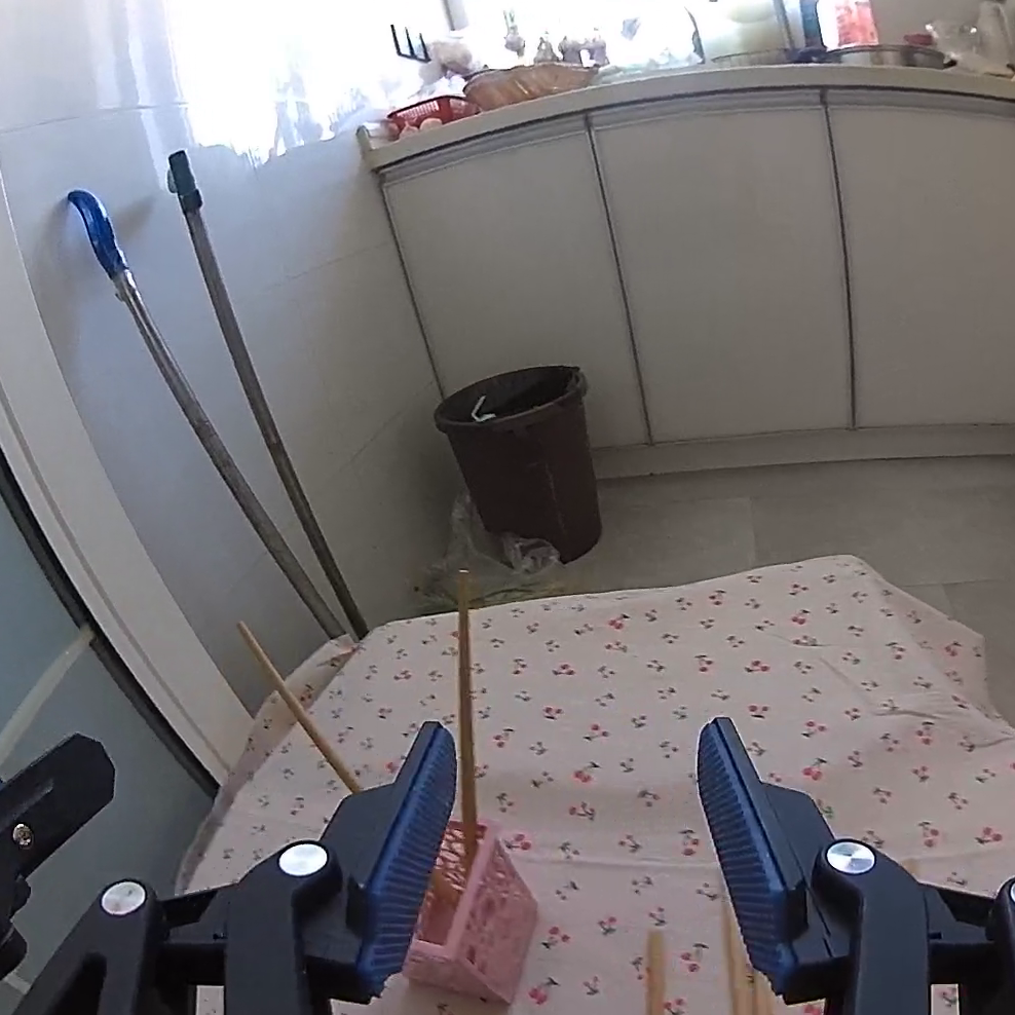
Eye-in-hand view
the dark bin at (518, 434) broader than 10 cm
Answer: Yes.
Give the depth of the dark bin at (518, 434) relative to the camera. A rough figure will do. Tell me briefly.
Answer: Close to 95 cm.
Along the viewing direction, how far away is the pink openwork basket at (473, 939)? A rough figure will do. Answer in a sentence.
Answer: It's roughly 26 cm from the lens.
